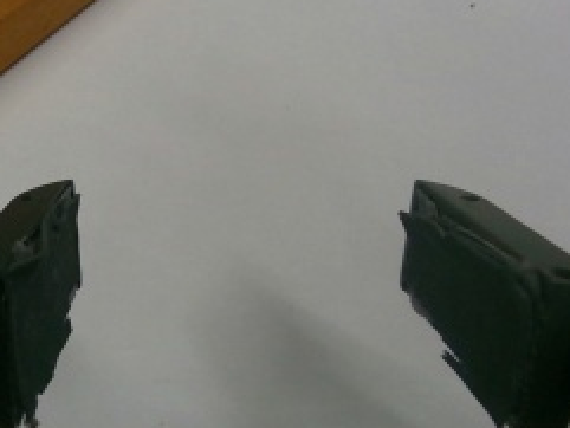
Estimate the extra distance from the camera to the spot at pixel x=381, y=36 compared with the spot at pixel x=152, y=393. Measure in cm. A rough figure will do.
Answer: 8 cm.
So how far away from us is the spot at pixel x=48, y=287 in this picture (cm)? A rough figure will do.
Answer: 8 cm.
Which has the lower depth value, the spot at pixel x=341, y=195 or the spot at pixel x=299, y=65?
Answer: The spot at pixel x=341, y=195.
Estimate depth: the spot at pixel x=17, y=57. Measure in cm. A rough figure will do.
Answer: 18 cm.
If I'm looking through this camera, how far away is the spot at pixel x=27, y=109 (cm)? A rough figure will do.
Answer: 17 cm.
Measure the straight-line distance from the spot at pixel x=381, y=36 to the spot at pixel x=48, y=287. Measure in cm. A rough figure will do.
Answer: 17 cm.
